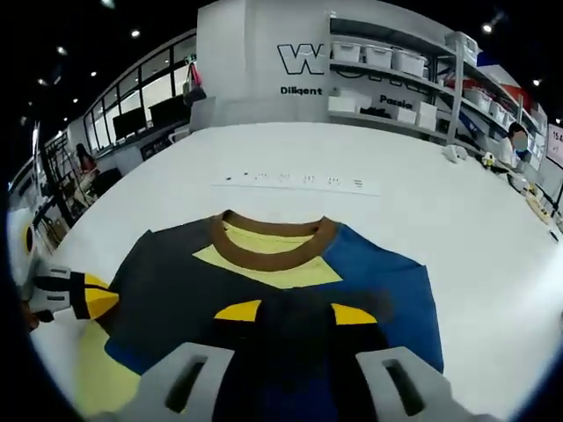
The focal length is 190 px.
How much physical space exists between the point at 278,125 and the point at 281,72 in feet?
6.039

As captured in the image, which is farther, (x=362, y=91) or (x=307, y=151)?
(x=362, y=91)

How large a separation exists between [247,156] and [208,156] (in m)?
0.122

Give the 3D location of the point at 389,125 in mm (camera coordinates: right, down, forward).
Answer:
(1260, -1230, 1938)

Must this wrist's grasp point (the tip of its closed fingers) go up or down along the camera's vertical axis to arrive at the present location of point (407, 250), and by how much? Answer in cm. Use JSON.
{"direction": "up", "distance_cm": 2.1}

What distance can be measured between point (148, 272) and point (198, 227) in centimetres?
8.7

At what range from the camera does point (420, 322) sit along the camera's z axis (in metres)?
0.109

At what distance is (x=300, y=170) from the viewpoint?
0.337m

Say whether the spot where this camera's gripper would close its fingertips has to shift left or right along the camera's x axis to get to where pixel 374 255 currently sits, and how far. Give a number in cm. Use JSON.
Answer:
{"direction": "right", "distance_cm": 7.2}

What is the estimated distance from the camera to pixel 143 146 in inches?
54.57

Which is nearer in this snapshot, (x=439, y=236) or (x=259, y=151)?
(x=439, y=236)

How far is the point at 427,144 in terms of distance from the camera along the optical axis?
611 millimetres

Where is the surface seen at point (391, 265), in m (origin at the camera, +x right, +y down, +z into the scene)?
(0.099, 0.045, 0.163)

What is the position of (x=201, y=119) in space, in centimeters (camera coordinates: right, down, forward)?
(-102.1, -113.6, 167.9)

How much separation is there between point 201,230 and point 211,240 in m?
0.025

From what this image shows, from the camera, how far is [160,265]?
16.2 cm

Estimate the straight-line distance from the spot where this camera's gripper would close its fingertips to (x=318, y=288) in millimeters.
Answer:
24

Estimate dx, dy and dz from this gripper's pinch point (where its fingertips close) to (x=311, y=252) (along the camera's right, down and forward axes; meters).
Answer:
(0.008, -0.024, 0.049)

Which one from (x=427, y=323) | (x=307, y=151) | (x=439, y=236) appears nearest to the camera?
(x=427, y=323)

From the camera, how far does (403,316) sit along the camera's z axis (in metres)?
0.118

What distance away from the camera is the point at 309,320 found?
0.122 metres

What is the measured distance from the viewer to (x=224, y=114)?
854mm

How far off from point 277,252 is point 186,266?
97 millimetres

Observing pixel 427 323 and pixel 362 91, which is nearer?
pixel 427 323

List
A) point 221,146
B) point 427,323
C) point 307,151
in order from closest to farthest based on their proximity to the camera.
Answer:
1. point 427,323
2. point 307,151
3. point 221,146

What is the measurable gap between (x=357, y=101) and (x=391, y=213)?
1962mm

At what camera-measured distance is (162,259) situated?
168mm
